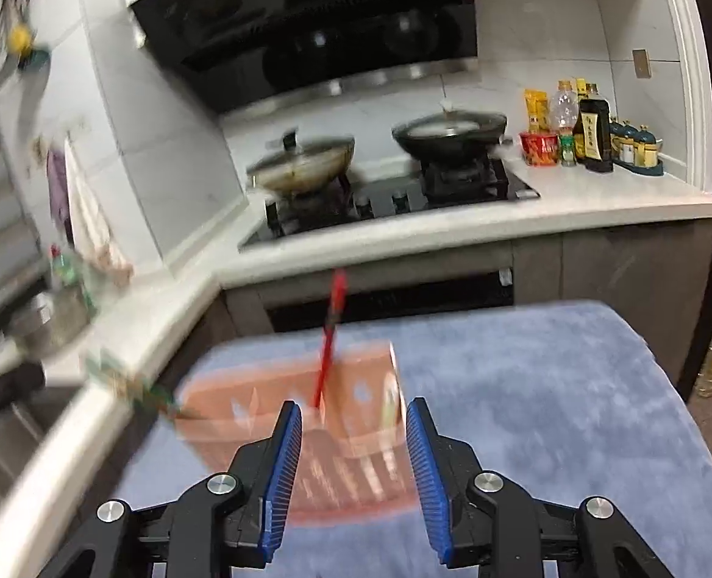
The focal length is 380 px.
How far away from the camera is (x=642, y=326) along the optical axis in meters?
0.81

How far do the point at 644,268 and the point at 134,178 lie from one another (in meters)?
1.26

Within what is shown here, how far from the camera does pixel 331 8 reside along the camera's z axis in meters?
0.80

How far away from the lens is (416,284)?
2.728 ft

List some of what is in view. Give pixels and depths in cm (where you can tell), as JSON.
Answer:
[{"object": "blurred holder", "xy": [292, 391]}, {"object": "red chopstick", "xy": [330, 336], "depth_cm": 27.8}]

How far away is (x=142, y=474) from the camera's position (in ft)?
1.35

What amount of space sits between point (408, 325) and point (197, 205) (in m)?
0.80

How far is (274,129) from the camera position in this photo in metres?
1.24

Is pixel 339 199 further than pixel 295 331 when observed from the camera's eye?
Yes

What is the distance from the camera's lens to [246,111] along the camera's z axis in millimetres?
1156

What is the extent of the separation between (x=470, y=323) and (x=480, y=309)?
0.33 m

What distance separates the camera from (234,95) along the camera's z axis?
1.08 meters

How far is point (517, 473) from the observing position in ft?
0.96

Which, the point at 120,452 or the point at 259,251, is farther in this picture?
the point at 259,251

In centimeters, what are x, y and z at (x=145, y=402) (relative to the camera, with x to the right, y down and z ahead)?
(-16.3, 8.5, 25.0)

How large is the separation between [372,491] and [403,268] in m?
0.58

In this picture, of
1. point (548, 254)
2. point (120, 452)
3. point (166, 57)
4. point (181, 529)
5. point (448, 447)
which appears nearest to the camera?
point (181, 529)

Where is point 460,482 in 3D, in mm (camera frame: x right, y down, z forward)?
(24, 43, 74)
